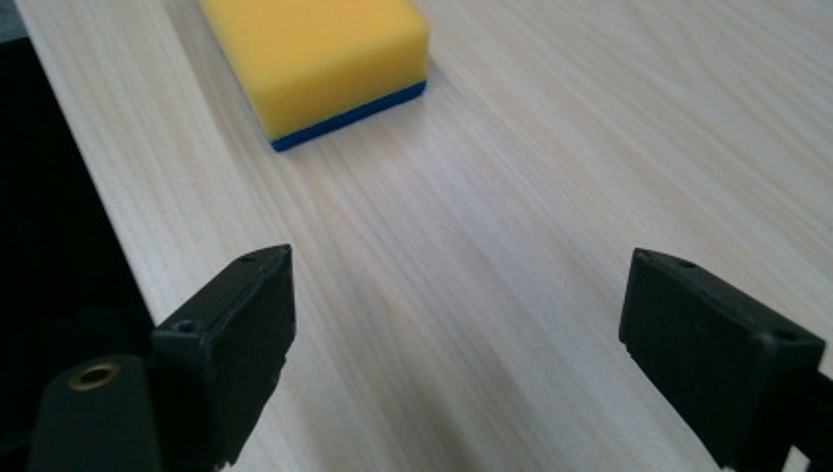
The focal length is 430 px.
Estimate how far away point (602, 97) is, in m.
0.187
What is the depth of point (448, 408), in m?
0.134
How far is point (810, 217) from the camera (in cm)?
16.7
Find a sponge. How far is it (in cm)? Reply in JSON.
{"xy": [329, 56], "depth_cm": 14.6}
